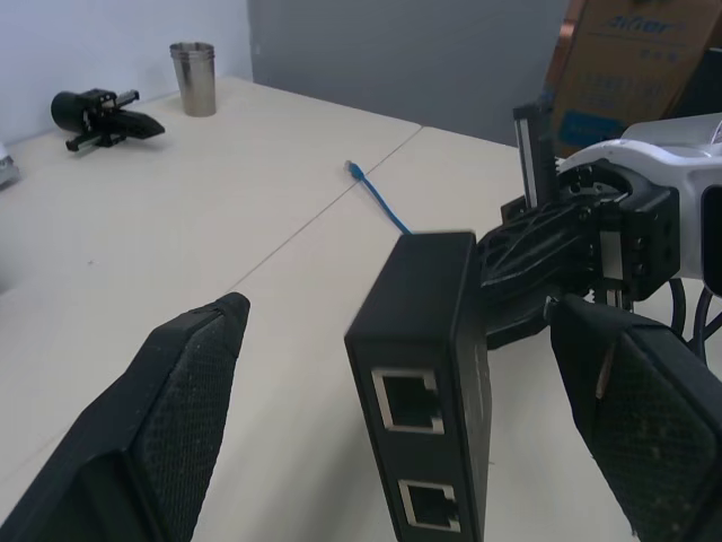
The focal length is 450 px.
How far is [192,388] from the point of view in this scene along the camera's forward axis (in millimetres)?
71

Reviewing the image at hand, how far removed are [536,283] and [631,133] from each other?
0.313ft

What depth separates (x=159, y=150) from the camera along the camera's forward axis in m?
0.528

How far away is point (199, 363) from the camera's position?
74mm

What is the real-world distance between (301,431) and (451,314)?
0.645 ft

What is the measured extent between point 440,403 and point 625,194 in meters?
0.111

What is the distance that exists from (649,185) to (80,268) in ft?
1.266

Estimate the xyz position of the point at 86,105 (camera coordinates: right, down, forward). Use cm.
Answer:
(-30.4, -18.6, 48.5)

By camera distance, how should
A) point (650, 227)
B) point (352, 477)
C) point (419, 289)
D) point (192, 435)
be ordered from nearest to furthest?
point (192, 435) → point (419, 289) → point (650, 227) → point (352, 477)

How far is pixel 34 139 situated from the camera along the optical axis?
20.66 inches

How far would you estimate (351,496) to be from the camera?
0.235 meters

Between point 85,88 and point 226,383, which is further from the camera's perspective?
point 85,88

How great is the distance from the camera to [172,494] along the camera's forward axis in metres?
0.064

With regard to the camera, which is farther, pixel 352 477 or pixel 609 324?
pixel 352 477

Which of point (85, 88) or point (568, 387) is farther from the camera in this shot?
point (85, 88)

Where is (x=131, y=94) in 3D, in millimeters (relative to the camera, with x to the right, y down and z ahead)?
(-280, -218, 535)

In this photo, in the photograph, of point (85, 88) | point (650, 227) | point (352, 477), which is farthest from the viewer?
point (85, 88)

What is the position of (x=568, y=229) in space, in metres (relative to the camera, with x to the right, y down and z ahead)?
(0.070, -0.015, 0.150)

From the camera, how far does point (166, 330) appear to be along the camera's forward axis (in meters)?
0.077

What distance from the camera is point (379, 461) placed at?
107mm

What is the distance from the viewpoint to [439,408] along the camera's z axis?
0.311 feet

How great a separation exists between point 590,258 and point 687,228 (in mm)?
36

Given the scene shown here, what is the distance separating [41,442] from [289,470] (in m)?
0.141
